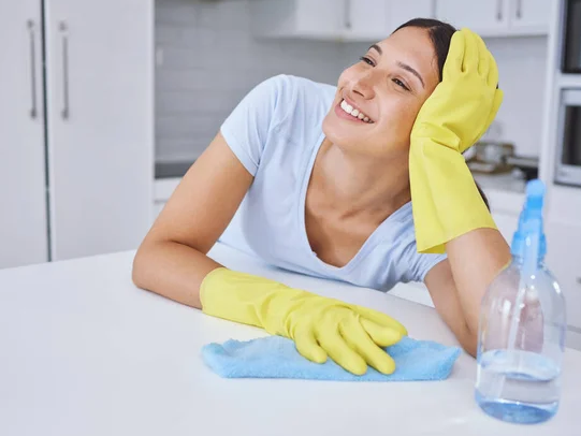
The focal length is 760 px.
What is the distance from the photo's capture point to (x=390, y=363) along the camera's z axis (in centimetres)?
96

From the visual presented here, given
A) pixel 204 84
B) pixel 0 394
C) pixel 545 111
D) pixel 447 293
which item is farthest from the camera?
pixel 204 84

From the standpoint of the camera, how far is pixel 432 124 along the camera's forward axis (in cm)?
123

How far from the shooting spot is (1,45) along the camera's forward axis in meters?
2.68

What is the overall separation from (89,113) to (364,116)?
6.02 ft

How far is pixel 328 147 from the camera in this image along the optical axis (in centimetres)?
149

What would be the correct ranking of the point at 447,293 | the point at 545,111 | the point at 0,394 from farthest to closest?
the point at 545,111 > the point at 447,293 > the point at 0,394

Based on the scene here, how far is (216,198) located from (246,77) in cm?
255

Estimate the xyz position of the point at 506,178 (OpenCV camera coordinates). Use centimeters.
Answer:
(90, -16, 318)

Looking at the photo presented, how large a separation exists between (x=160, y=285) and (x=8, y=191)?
174 cm

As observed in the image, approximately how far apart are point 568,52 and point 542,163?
0.40m

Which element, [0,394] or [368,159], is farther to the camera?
[368,159]

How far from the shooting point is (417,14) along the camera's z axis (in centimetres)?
344

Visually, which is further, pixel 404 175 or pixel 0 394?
pixel 404 175

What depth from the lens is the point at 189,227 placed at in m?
1.42

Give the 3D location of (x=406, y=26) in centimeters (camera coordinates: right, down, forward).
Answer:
(21, -35, 140)

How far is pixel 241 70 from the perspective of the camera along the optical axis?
3.86 meters

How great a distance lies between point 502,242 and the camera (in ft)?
3.77

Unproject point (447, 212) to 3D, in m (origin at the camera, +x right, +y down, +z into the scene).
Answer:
(0.24, -0.01, 1.14)

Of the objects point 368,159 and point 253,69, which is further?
point 253,69

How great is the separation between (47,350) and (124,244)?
2128mm

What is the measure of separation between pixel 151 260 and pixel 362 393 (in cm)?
53

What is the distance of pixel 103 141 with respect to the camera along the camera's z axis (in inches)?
117
